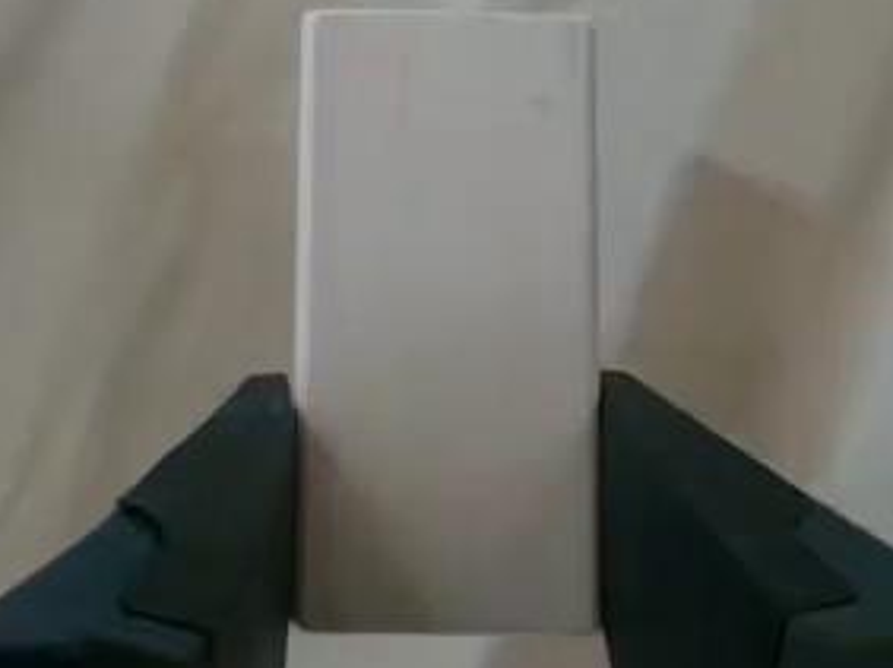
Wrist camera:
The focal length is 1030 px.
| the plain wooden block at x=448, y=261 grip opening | 28 millimeters |
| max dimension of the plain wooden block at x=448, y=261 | 58 millimeters |
